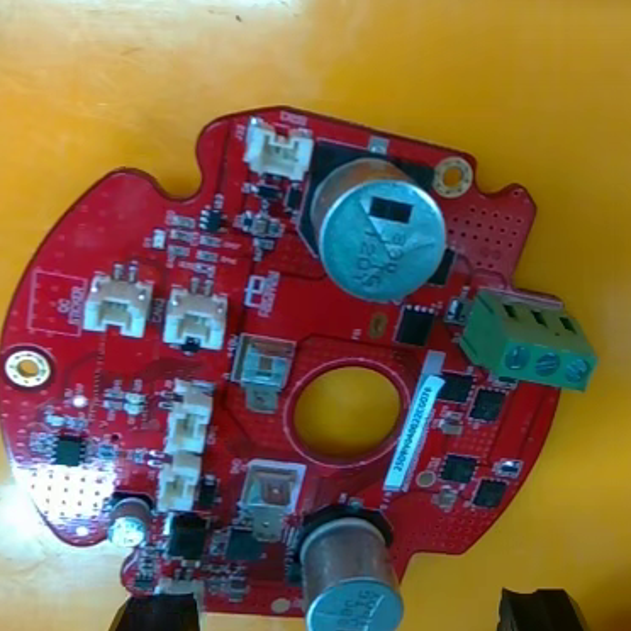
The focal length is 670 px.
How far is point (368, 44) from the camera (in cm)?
9.8
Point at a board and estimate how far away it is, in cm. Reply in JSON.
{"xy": [236, 284], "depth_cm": 10.0}
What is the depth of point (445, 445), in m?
0.118
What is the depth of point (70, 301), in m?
0.097
